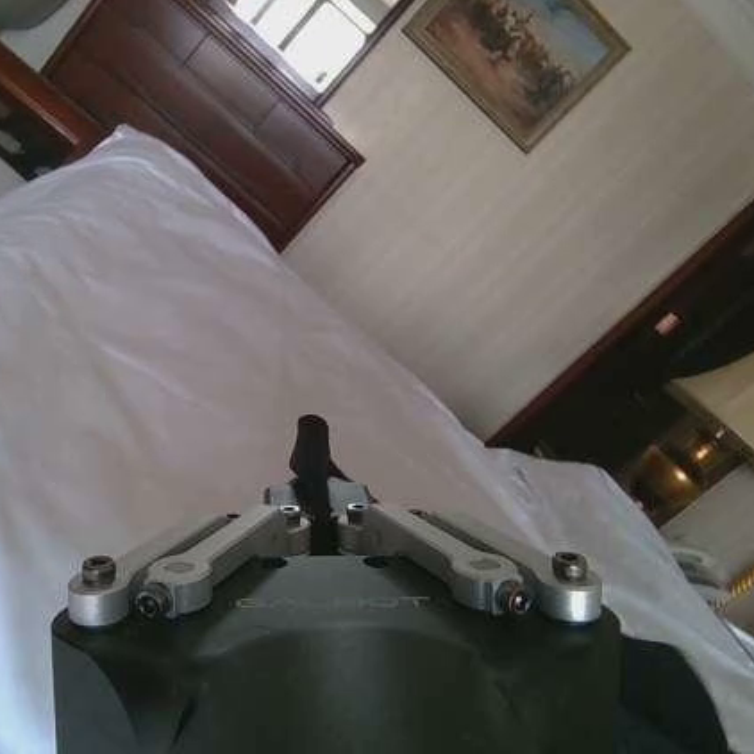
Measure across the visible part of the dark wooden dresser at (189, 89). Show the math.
Real span ~ 112.2 cm
Endpoints: (86, 10), (328, 196)
Span in the image = sqrt((328 - 86)**2 + (196 - 10)**2) = 305 px
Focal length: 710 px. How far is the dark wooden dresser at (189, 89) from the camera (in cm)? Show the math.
Depth = focal length * real span / span in the image = 710 * 112.2 / 305 = 261.2 cm
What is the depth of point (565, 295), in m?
3.394
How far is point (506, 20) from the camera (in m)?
2.976
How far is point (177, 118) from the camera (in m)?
2.674
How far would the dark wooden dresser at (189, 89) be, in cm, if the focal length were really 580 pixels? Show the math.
Depth = focal length * real span / span in the image = 580 * 112.2 / 305 = 213.4 cm
